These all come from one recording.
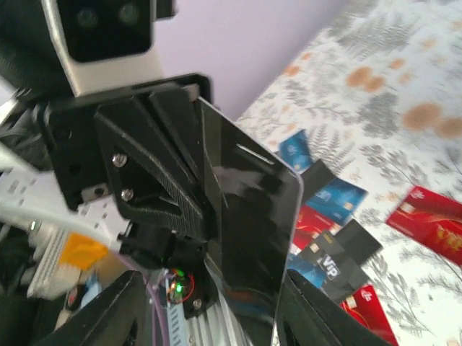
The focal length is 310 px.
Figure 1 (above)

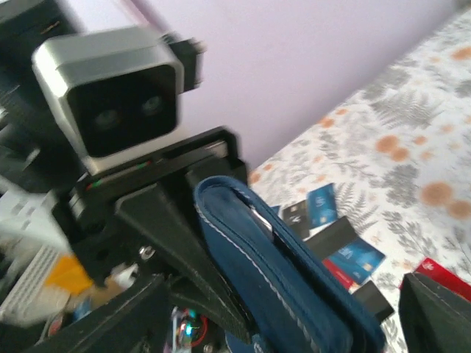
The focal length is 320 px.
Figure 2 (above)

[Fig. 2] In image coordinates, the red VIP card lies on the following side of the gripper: right.
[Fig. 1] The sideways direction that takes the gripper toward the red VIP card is right.
